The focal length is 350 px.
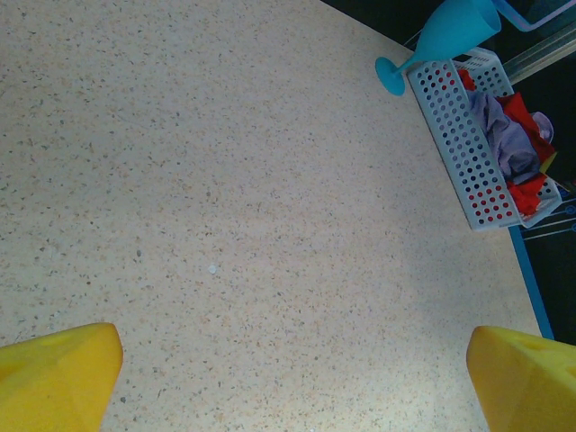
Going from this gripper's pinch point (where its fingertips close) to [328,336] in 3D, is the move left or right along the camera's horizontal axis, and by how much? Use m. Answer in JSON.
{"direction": "right", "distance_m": 0.040}

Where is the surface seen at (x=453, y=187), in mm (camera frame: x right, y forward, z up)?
(292, 616, 49)

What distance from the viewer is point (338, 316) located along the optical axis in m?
0.38

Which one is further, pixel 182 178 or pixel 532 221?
pixel 532 221

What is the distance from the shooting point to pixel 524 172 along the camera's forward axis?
55.5cm

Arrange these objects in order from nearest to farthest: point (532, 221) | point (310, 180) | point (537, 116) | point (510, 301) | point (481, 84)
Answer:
point (310, 180), point (532, 221), point (510, 301), point (537, 116), point (481, 84)

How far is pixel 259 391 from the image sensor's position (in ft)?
0.99

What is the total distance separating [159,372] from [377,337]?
24.5 cm

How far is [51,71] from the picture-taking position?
281mm

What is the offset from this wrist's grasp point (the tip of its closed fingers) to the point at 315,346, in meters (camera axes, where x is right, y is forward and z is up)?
(0.026, 0.256, -0.097)

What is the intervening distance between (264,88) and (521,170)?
435 mm

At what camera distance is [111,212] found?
275 mm

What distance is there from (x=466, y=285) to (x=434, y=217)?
0.389 ft

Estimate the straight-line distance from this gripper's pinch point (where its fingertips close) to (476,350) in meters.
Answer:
0.05

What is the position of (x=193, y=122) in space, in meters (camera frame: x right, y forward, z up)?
(-0.093, 0.345, 0.091)

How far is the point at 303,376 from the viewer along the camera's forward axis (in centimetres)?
33.1

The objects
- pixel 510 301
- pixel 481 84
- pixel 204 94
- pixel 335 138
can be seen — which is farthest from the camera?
pixel 481 84

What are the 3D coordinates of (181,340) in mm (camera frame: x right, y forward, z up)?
(-85, 277, -99)

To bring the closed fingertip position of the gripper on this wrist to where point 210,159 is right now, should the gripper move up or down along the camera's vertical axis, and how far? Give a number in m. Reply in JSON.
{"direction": "up", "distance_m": 0.089}

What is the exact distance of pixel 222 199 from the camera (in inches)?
13.32

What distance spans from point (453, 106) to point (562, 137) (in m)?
0.30

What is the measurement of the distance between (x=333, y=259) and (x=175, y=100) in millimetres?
236

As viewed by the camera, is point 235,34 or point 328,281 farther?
point 235,34

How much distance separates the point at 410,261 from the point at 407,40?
0.44m

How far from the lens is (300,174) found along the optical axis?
408 millimetres

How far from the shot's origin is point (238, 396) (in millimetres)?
290
